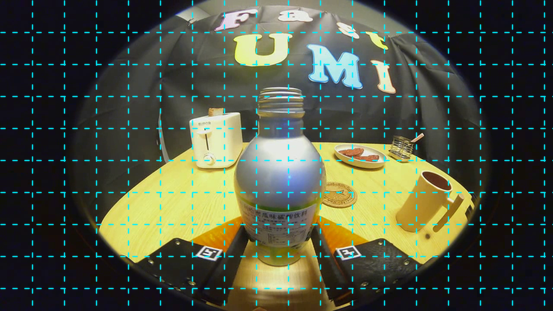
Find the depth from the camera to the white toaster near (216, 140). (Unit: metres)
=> 0.324
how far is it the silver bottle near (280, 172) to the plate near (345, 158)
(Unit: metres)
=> 0.395
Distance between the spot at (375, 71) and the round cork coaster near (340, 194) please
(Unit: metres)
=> 0.965
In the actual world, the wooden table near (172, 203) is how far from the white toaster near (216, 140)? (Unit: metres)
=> 0.203
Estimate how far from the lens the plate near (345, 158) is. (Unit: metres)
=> 0.413
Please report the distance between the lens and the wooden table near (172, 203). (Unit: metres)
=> 0.220
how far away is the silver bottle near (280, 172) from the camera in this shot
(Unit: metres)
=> 0.075
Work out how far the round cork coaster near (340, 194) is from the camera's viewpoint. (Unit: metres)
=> 0.268
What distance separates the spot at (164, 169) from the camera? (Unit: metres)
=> 0.359
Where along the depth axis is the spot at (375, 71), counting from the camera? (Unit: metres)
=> 0.583
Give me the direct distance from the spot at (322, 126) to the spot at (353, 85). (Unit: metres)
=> 0.366
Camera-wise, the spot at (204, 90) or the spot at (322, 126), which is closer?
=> spot at (204, 90)
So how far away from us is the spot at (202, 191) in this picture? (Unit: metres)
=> 0.269
